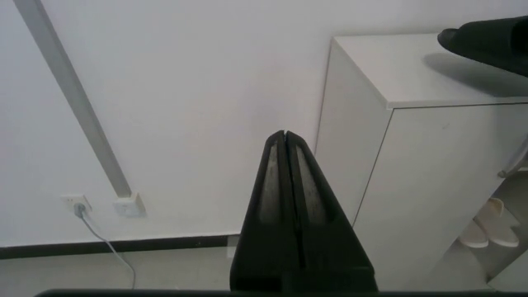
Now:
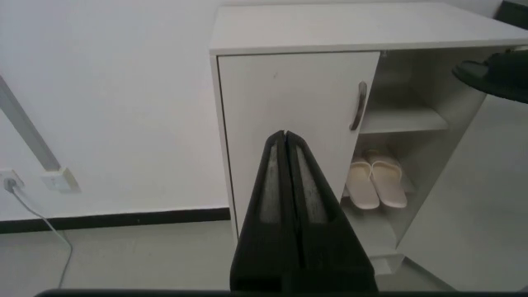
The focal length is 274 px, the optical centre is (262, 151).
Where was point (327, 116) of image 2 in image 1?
[479, 163]
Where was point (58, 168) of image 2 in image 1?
[129, 194]
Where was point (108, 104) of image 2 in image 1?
[193, 132]
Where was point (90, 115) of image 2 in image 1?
[172, 143]
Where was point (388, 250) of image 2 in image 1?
[477, 282]
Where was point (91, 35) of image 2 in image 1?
[190, 64]
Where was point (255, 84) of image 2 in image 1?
[421, 135]
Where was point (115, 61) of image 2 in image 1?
[209, 90]
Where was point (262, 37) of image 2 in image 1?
[430, 83]
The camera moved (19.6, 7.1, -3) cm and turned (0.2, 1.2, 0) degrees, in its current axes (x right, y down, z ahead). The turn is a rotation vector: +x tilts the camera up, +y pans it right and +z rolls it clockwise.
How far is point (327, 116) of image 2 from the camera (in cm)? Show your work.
In image 1: (479, 163)
Lens distortion: small
With the camera's turn undone = (479, 163) rotated by (-0.2, -1.2, 0) degrees = (470, 164)
Parallax in x = 470 - 327 = 143 px
Pixels from centre = 470 - 262 = 208 px
Depth = (focal length * move right - pixels from centre * move ahead) / parallax = (274 * 19.6 - 208 * (-3)) / 143 = (5370.4 - (-624)) / 143 = 5994.4 / 143 = 41.9 cm
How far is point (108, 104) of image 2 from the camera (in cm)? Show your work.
In image 1: (193, 132)
Lens distortion: small
With the camera's turn undone = (193, 132) rotated by (-0.2, -1.2, 0) degrees = (187, 133)
Parallax in x = 187 - 108 = 79 px
Pixels from centre = 187 - 262 = -75 px
Depth = (focal length * move right - pixels from centre * move ahead) / parallax = (274 * 19.6 - (-75) * (-3)) / 79 = (5370.4 - 225) / 79 = 5145.4 / 79 = 65.1 cm
